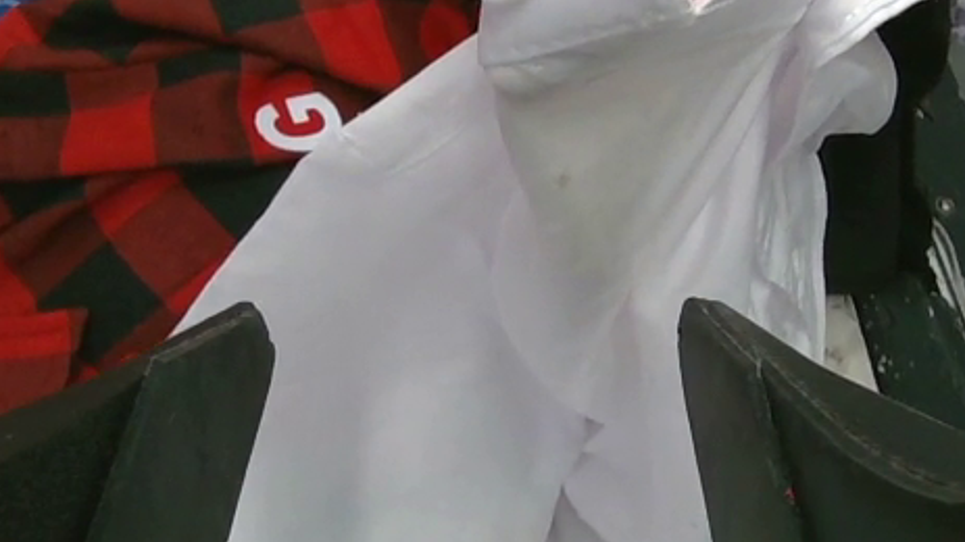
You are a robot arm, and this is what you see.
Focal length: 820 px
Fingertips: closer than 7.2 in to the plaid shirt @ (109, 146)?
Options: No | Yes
No
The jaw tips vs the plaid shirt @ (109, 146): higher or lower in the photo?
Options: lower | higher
lower
